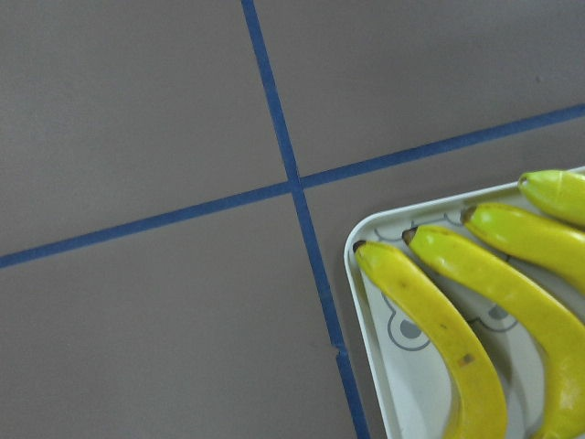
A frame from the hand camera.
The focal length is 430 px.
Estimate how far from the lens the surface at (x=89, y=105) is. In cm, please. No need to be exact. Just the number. 36
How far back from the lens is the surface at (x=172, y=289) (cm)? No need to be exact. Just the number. 34
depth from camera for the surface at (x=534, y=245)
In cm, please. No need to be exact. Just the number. 29
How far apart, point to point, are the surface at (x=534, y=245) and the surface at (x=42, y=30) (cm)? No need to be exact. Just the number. 43
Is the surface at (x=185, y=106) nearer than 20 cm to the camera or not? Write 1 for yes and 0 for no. 0
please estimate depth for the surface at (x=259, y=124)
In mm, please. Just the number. 347
